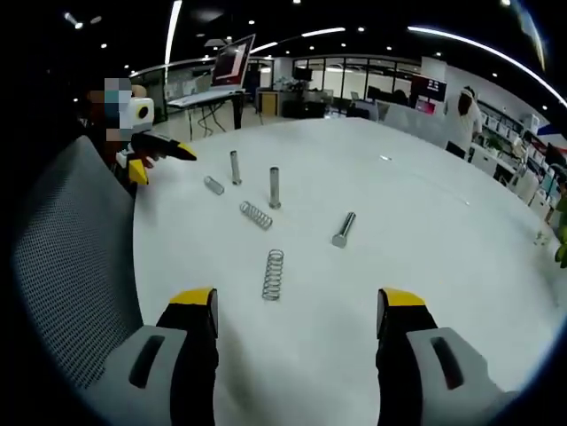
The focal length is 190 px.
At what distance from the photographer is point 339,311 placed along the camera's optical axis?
0.15 meters

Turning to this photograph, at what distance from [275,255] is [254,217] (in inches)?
2.67

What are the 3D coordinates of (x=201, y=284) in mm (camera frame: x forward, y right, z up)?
(164, -90, -75)

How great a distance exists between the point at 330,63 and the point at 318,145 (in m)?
5.88

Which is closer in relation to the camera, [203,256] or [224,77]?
[203,256]

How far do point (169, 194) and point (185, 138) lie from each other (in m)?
3.12

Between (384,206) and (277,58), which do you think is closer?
(384,206)

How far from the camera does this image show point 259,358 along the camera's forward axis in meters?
0.11

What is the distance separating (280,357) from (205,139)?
0.65m

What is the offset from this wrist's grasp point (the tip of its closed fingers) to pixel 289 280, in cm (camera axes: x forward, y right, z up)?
(4.9, -0.6, -0.8)

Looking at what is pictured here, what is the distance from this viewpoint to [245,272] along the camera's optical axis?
181 millimetres

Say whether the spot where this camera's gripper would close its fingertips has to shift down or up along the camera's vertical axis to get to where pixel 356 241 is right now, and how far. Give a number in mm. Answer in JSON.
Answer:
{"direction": "up", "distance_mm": 23}

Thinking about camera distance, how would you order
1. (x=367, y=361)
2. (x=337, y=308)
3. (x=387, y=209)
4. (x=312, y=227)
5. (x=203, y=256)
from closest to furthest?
(x=367, y=361)
(x=337, y=308)
(x=203, y=256)
(x=312, y=227)
(x=387, y=209)

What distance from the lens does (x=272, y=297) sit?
0.16 meters

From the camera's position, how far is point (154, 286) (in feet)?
0.50

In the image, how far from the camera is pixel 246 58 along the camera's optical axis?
0.54 m

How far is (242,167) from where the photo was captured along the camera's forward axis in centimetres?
38.3

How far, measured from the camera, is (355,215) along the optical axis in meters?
0.25

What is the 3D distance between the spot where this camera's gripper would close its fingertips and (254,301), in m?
0.05

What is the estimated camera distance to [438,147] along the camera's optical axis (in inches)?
30.75

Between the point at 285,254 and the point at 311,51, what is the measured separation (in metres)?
6.74

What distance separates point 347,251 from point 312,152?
1.076 ft

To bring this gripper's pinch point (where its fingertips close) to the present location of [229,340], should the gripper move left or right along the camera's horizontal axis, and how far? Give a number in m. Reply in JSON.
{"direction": "left", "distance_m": 0.054}

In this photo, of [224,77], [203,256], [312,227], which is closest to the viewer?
[203,256]

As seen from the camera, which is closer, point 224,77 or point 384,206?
point 384,206

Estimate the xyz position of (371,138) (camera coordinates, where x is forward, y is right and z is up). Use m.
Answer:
(0.665, 0.324, 0.288)

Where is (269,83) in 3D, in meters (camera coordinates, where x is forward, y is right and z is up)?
(5.041, -0.679, 4.050)
